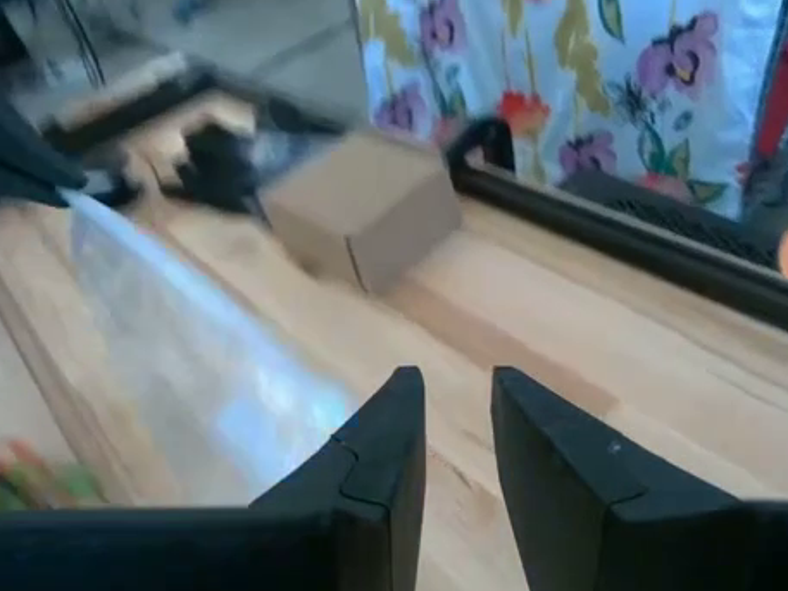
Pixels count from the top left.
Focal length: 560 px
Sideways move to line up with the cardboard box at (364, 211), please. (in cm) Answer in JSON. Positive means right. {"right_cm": -4.4}
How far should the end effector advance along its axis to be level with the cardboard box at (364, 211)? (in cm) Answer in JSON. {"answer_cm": 29.1}
